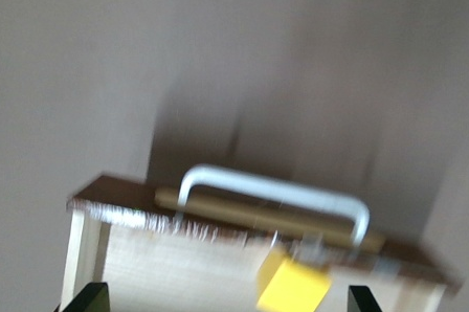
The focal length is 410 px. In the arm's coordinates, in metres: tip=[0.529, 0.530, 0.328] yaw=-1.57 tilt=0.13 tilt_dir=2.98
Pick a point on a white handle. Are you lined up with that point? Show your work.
White handle: at (325, 201)
Spot straight below the gripper: (253, 129)
Offset right in the picture: about 0.070 m
Offset up in the picture: about -0.044 m
Picture right, in the arm's axes = (cos(yaw), sin(yaw)) = (cos(-1.57), sin(-1.57)) = (0.001, -1.000)
Picture up, in the arm's axes = (-sin(yaw), cos(yaw)) = (1.000, 0.001)
Move = offset right * picture right + offset up * picture up = 0.070 * (0.001, -1.000) + (-0.044) * (1.000, 0.001) = (-0.044, -0.070) m
Target = tip + move = (0.529, 0.530) + (-0.044, -0.070) = (0.485, 0.460) m
Length of the move = sqrt((-0.044)^2 + (-0.070)^2) = 0.083 m
Lined up (within 0.02 m)? 0.083 >= 0.02, so no
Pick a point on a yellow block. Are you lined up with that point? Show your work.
Yellow block: at (292, 288)
Spot straight below the gripper: (253, 129)
Offset right in the picture: about 0.038 m
Offset up in the picture: about -0.112 m
Picture right, in the arm's axes = (cos(yaw), sin(yaw)) = (cos(-1.57), sin(-1.57)) = (0.001, -1.000)
Picture up, in the arm's axes = (-sin(yaw), cos(yaw)) = (1.000, 0.001)
Move = offset right * picture right + offset up * picture up = 0.038 * (0.001, -1.000) + (-0.112) * (1.000, 0.001) = (-0.112, -0.038) m
Target = tip + move = (0.529, 0.530) + (-0.112, -0.038) = (0.417, 0.492) m
Length of the move = sqrt((-0.112)^2 + (-0.038)^2) = 0.118 m
Lined up (within 0.02 m)? 0.118 >= 0.02, so no
